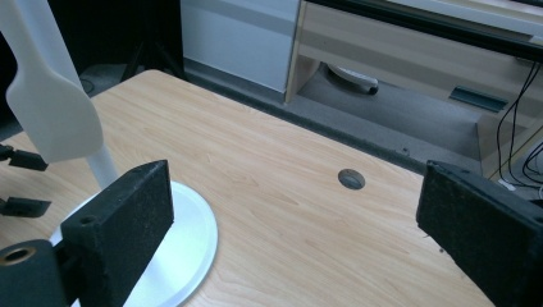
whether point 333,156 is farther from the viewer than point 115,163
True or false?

True

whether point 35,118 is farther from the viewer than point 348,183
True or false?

False

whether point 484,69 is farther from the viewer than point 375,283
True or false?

True

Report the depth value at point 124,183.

7.7 centimeters.

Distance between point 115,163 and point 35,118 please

roughly 33.1 centimeters

